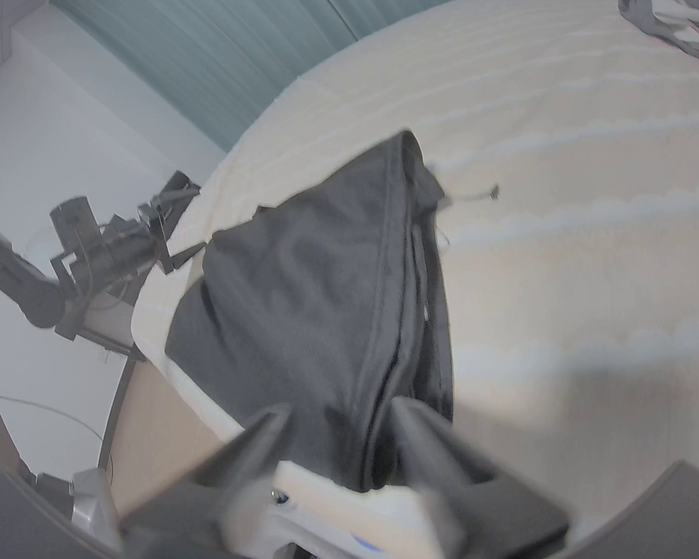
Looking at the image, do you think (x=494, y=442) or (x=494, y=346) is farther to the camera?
(x=494, y=346)

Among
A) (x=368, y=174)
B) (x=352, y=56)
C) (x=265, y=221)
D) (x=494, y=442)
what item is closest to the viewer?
(x=494, y=442)

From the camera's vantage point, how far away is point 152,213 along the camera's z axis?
0.887 ft

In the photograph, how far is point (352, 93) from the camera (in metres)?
0.398

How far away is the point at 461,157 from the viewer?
0.569 feet

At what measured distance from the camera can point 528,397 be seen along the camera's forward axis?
8.7 centimetres

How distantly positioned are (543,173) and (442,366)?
140 millimetres

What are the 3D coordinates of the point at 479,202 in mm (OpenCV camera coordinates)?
(86, -50, 147)

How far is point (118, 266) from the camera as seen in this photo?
0.248 metres

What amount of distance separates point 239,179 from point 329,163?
0.315 meters

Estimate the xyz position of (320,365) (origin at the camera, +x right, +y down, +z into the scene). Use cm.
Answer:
(-1.7, 5.3, 14.3)

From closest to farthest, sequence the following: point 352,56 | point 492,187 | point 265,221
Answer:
point 492,187 < point 265,221 < point 352,56

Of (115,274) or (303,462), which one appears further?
(115,274)

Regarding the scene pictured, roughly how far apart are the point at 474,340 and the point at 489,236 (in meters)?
0.063

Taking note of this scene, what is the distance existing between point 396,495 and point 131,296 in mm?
2196

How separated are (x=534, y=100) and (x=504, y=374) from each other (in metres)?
0.231

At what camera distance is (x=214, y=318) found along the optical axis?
0.762ft

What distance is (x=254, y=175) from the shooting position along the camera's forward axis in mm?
449

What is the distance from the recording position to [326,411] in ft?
0.427

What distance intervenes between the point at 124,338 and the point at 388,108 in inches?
100.87

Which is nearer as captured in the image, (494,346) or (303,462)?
(494,346)

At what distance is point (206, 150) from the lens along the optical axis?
192.9 centimetres

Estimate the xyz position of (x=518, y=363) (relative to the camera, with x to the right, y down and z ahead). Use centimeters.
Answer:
(7.8, 3.8, 9.6)
